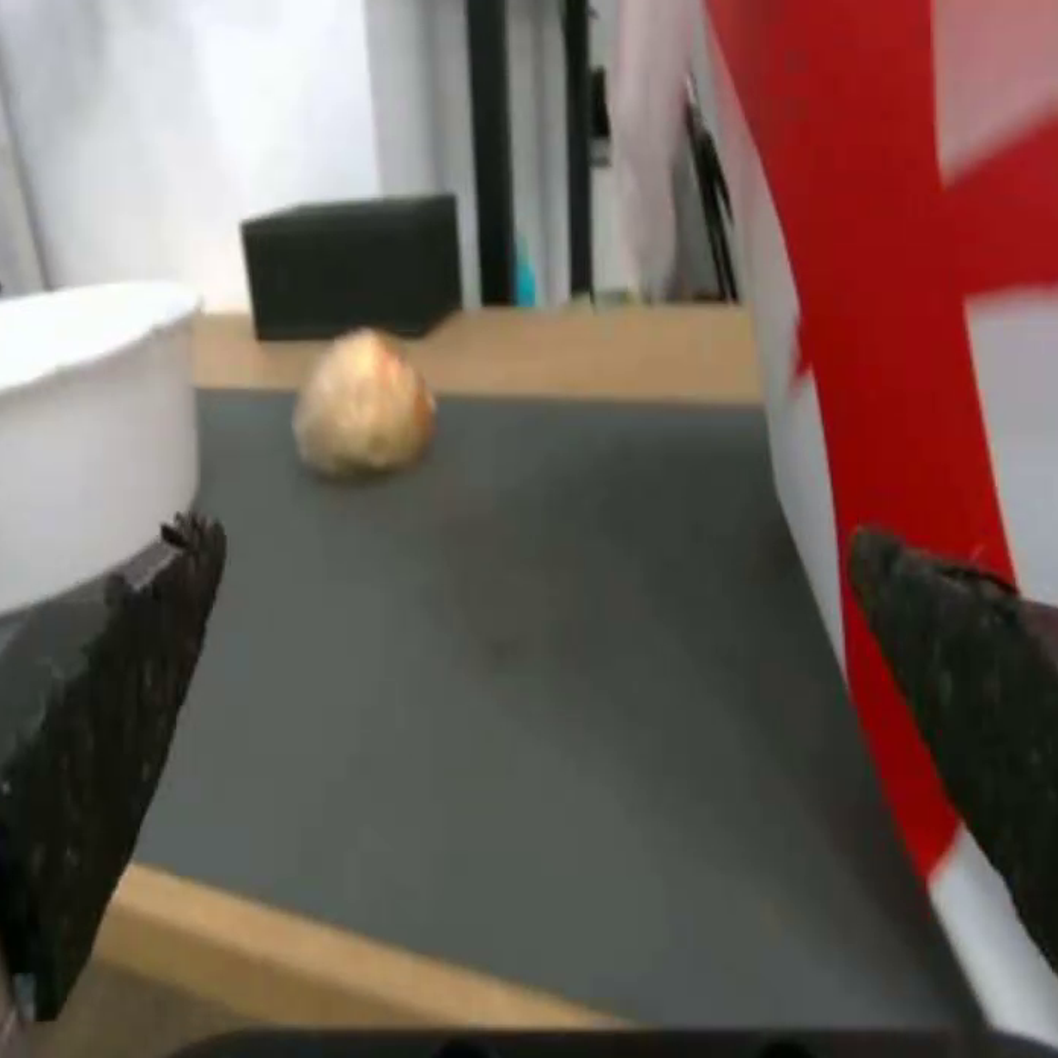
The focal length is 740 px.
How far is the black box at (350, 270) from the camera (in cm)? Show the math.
Actual size ≈ 22.1 cm
Opposite edges: (249, 278), (457, 263)
Size in the image = √((457 − 249)² + (278 − 263)²) = 209 px
Depth = focal length × actual size / size in the image = 740 × 22.1 / 209 = 78.2 cm
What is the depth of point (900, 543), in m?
0.112
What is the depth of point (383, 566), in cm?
38.7
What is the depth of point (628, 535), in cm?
38.4
